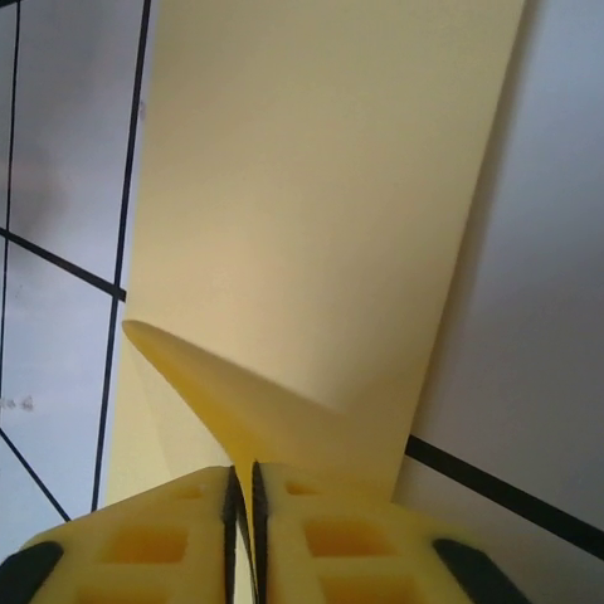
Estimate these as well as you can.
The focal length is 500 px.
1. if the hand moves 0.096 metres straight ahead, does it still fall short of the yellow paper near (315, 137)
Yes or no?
no
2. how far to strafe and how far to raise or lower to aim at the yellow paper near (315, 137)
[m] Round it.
right by 0.01 metres, up by 0.06 metres
